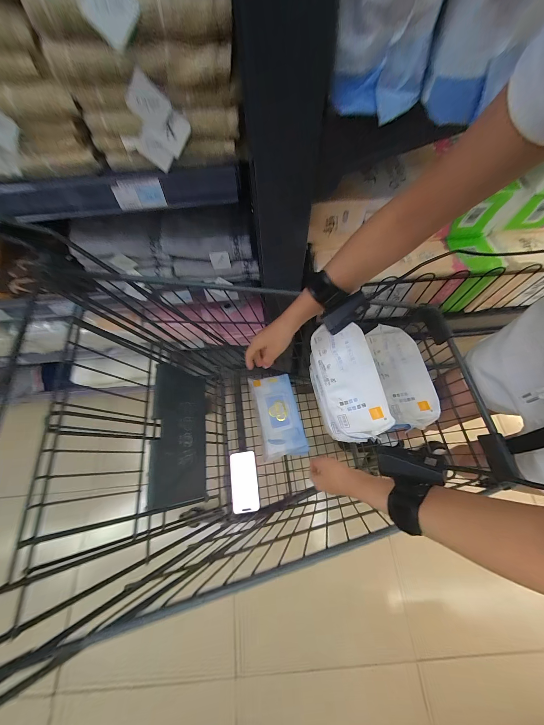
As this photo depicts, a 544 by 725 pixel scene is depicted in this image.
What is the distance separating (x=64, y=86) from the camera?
27.0cm

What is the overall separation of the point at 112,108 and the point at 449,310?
71.6 cm

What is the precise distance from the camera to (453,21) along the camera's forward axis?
225mm

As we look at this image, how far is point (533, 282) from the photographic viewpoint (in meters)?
0.527

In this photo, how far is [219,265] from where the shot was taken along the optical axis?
1.789 feet

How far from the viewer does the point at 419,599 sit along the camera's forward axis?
35.71 inches

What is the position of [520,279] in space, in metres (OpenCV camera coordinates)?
(0.519, -0.173, 0.512)

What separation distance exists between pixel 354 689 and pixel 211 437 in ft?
3.136

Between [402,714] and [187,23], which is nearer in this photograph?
[187,23]

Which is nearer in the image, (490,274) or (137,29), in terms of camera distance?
(137,29)

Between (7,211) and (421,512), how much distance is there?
706 mm

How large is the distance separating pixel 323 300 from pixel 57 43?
0.385 m

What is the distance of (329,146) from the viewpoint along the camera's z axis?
12.30 inches

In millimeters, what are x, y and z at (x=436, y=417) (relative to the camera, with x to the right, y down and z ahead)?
(327, 110, 489)

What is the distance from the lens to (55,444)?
1.850ft

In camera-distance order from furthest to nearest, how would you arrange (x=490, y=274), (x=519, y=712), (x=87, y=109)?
(x=519, y=712) > (x=490, y=274) > (x=87, y=109)

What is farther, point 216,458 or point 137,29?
point 216,458

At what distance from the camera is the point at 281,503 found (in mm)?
652

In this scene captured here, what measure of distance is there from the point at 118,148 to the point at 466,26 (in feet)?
1.296

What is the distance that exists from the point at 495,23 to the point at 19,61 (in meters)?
0.460

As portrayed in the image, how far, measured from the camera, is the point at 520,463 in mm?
427

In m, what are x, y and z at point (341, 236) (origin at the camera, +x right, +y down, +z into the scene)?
(0.138, -0.250, 0.488)

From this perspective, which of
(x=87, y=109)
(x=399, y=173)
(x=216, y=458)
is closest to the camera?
(x=87, y=109)
